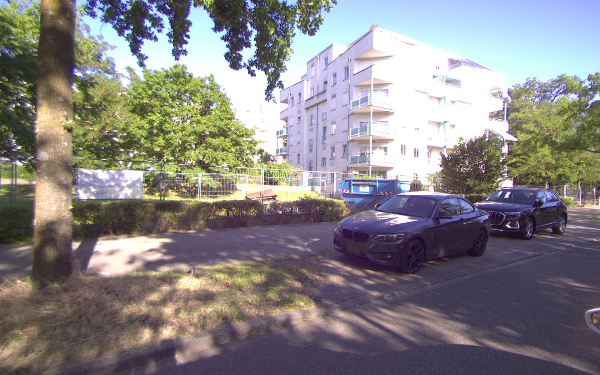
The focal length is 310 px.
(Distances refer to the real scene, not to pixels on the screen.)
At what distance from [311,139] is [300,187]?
7607 millimetres

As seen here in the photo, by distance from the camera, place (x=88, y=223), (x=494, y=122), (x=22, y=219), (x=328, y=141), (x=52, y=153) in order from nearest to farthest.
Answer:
(x=52, y=153) < (x=22, y=219) < (x=88, y=223) < (x=328, y=141) < (x=494, y=122)

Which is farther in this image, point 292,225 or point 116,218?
point 292,225

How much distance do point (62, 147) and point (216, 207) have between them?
20.4 feet

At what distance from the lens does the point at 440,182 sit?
1054 inches

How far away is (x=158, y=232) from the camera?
8541 mm

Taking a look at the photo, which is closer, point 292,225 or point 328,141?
point 292,225

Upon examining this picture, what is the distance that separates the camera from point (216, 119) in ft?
79.8

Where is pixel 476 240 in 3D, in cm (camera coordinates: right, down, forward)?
(418, 116, 736)

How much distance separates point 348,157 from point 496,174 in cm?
1407

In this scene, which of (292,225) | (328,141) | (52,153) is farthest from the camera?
(328,141)

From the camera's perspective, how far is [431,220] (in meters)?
6.09

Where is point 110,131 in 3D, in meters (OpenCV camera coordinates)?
(-14.25, -4.16, 22.81)

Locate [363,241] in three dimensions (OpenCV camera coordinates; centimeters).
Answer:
(116, 94, 578)

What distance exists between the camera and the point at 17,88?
10748 mm

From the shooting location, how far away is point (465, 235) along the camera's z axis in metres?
6.91

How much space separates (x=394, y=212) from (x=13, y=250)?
7778 millimetres

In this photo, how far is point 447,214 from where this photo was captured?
6.26 metres

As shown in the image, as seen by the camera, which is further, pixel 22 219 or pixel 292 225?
pixel 292 225

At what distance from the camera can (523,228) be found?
963cm

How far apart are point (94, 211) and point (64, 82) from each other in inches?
210

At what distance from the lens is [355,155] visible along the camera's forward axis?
31.1m

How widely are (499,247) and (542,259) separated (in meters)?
1.12
